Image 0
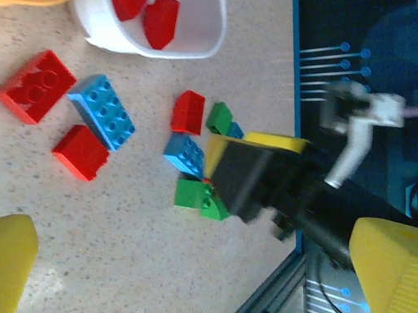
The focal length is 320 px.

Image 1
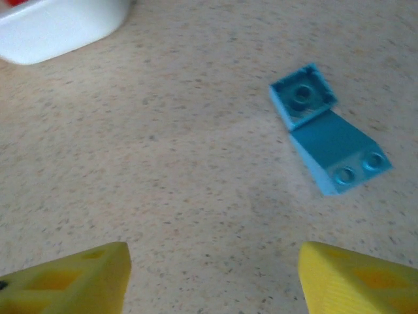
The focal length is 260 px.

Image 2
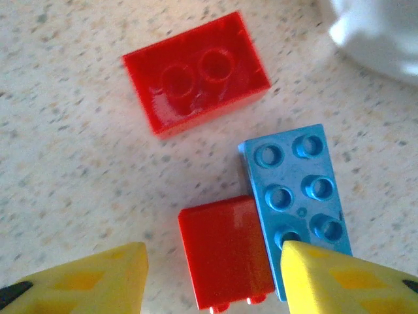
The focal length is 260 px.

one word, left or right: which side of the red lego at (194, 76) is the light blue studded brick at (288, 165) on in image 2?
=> Right
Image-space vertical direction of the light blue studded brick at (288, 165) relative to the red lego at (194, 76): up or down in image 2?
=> Down
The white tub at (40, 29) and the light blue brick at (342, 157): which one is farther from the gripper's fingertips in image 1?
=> The white tub
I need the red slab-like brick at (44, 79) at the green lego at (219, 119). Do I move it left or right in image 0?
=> Right
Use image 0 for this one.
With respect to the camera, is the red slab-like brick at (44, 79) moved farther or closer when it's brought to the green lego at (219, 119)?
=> Farther
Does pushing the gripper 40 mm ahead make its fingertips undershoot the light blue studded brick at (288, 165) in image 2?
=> Nope
